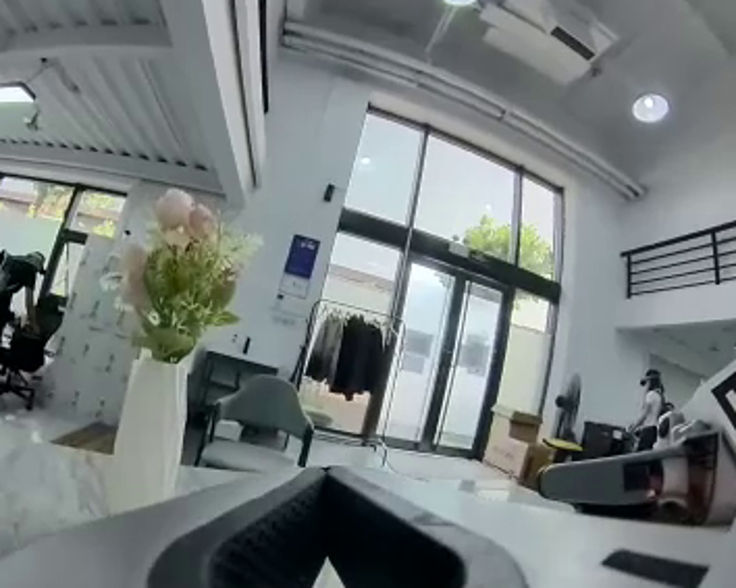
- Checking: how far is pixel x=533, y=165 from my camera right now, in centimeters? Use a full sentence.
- The estimated depth of pixel x=533, y=165 from the camera is 472.2 centimeters.
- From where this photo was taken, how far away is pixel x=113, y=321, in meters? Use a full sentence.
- The range from the camera to pixel x=113, y=321 is 2.306 meters.
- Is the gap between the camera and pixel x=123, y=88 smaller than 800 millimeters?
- no
